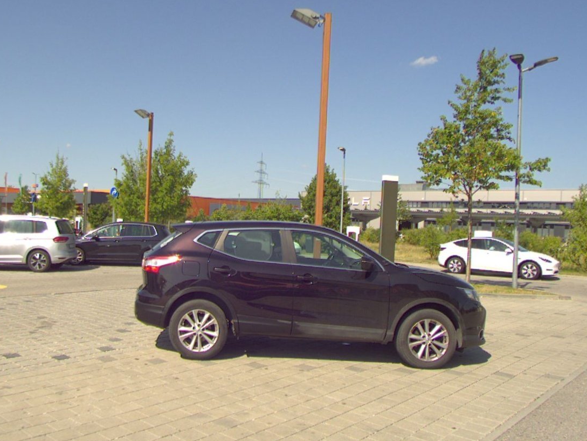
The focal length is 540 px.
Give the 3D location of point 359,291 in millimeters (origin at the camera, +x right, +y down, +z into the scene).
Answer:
(728, 772, 6206)

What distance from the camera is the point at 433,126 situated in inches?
626

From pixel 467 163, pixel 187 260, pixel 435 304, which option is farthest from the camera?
pixel 467 163

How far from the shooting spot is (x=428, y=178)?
16.1m

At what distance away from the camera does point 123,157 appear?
23783 millimetres

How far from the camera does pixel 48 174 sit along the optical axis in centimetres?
2831

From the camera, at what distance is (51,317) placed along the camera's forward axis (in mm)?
7826

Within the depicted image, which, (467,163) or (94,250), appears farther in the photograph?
(94,250)

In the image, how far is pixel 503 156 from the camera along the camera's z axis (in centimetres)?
1496

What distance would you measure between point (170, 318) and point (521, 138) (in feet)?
41.4

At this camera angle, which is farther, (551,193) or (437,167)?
(551,193)

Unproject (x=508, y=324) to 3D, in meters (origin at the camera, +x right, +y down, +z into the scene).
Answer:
(3.65, 1.74, 9.80)

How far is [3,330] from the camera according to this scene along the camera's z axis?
6802 millimetres

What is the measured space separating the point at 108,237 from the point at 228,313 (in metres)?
13.1

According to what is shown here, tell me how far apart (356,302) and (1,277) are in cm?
1084

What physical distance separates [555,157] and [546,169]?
0.35m

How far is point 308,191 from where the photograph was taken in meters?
38.7

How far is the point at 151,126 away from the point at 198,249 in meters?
17.1

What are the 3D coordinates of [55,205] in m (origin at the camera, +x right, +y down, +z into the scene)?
(-13.50, -0.80, 28.88)

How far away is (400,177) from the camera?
661 inches

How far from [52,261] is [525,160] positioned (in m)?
13.7

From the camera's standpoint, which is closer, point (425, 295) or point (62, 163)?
point (425, 295)

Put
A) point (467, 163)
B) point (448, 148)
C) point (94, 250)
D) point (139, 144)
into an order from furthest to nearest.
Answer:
point (139, 144)
point (94, 250)
point (448, 148)
point (467, 163)
